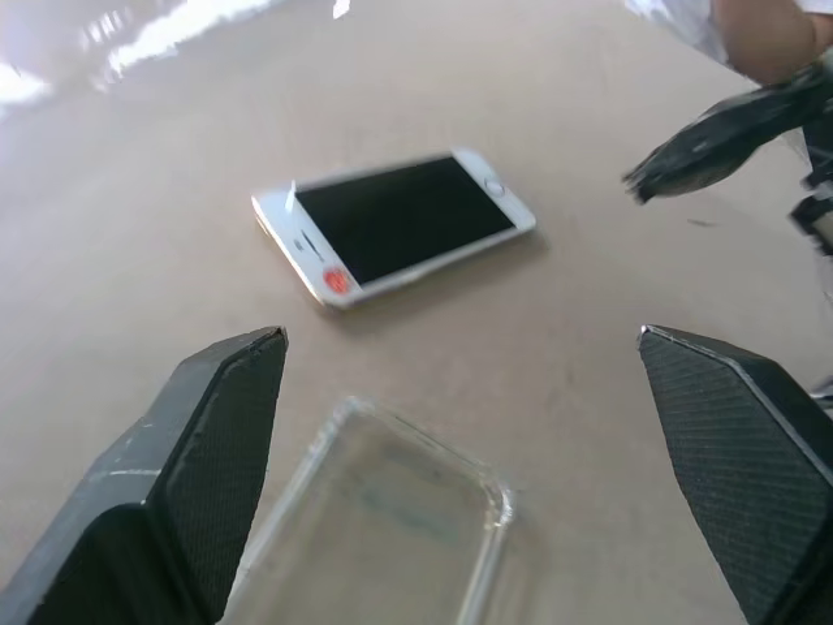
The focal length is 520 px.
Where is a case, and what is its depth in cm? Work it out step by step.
Pixel: (376, 521)
Endpoints: (274, 504), (491, 597)
Span in the image = sqrt((491 - 274)^2 + (597 - 504)^2) = 236 px
Real span ≈ 6.8 cm
Depth = focal length * real span / span in the image = 520 * 6.8 / 236 = 15.0 cm
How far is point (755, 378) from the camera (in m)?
0.070
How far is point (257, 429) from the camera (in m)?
0.084
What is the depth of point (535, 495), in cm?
16.8
